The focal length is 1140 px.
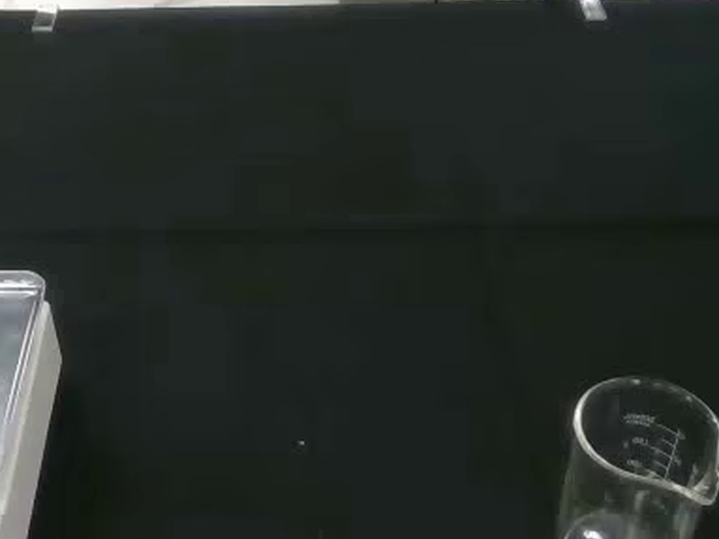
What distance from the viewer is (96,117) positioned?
919mm

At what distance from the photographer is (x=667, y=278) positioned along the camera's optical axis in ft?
2.578

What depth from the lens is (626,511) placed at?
21.81 inches

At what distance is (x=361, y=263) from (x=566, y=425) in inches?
7.33

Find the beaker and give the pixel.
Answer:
(637,489)

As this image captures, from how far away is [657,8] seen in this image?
1.078 meters

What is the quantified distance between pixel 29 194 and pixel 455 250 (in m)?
0.316

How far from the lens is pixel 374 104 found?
3.096 ft

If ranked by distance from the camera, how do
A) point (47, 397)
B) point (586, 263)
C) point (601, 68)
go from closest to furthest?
point (47, 397) → point (586, 263) → point (601, 68)

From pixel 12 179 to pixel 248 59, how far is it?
246mm

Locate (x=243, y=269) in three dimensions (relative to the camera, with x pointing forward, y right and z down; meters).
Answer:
(0.781, -0.080, 0.000)

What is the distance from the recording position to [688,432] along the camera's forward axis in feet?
1.895

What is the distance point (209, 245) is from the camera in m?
0.799

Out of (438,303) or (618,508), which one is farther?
(438,303)

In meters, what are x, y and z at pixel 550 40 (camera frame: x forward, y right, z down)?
(1.028, 0.168, -0.203)

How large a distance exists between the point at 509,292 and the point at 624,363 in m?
0.090

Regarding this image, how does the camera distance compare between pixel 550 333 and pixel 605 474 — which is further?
pixel 550 333

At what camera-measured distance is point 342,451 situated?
661 millimetres
